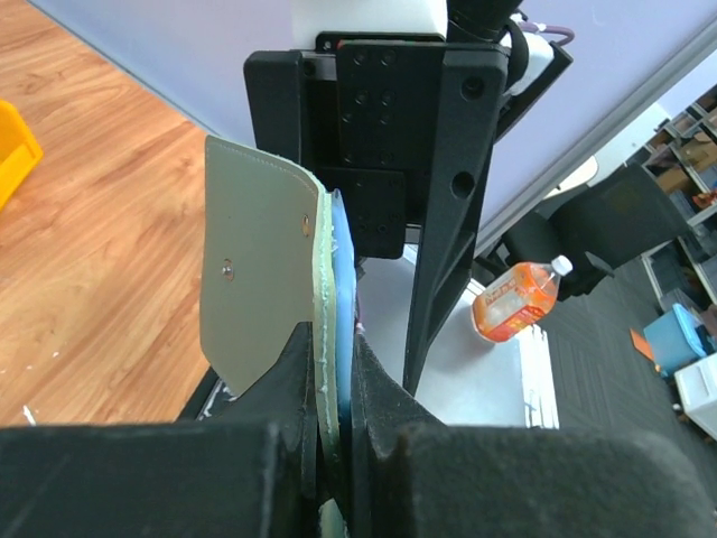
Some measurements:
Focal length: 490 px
1. how far is it the point at 634,182 to the point at 187,26
Give it in inches. A rough figure will do. Number only.
92
2. What is the distance between the camera and the point at 187,26, in inches? A rough figure will do. Number only.
32
3. The point at 231,131 is how far from the camera, in inches? A rough figure will do. Number only.
36
4. In this image, which is closer: the point at 296,117 or the point at 203,107?
point at 296,117
5. distance the point at 231,131 and the point at 17,317
Give it in inches. A rough figure will do. Number only.
22
